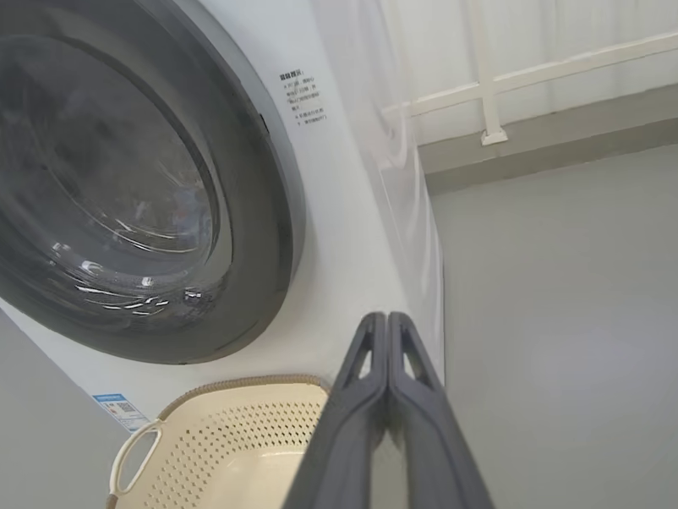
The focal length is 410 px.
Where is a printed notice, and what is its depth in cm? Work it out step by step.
Location: (301, 87)
Endpoints: (295, 69), (311, 123)
Size in pixels = √((311 − 295)² + (123 − 69)²) = 56 px
Real size ≈ 4.6 cm
Depth = focal length × real size ÷ size in pixels = 410 × 4.6 ÷ 56 = 33.7 cm
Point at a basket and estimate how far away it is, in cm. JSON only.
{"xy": [195, 508], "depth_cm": 57.0}
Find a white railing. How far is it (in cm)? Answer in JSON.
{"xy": [493, 83], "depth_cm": 103.9}
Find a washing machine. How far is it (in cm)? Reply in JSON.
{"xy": [124, 119], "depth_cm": 40.4}
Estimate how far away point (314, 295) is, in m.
0.480
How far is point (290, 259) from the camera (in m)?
0.402
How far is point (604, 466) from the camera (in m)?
0.456
